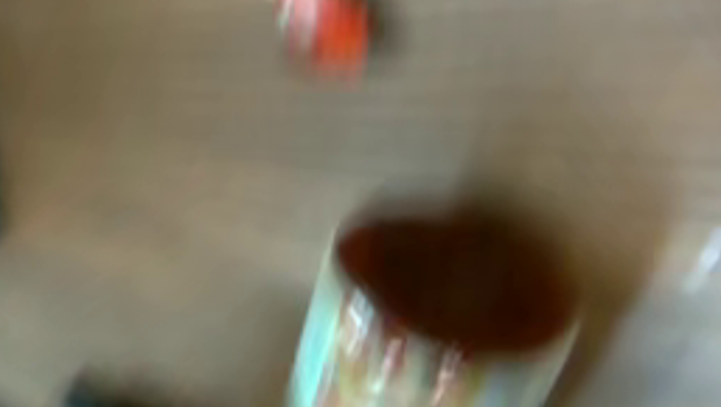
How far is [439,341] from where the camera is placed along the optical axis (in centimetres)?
22.6

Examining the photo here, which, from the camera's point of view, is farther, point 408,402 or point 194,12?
point 194,12

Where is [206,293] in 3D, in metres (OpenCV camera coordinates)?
(-0.066, 0.038, 0.386)

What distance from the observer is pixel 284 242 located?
1.109ft

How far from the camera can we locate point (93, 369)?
49.1cm

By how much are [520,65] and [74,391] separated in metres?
0.37

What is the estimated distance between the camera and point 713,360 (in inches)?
9.70

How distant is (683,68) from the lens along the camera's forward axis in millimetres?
221

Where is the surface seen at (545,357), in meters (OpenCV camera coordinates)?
(0.044, 0.037, 0.236)

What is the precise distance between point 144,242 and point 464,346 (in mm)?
214

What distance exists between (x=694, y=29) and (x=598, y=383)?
0.10m

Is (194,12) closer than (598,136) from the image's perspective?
No

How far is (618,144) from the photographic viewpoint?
23.8 cm

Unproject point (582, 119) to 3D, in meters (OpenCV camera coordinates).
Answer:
(0.054, -0.022, 0.242)

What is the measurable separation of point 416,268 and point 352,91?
68 mm

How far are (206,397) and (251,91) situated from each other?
0.17 meters

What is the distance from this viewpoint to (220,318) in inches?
15.23

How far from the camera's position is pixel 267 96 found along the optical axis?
0.32 meters

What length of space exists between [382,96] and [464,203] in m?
0.04

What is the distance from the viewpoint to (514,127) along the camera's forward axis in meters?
0.26
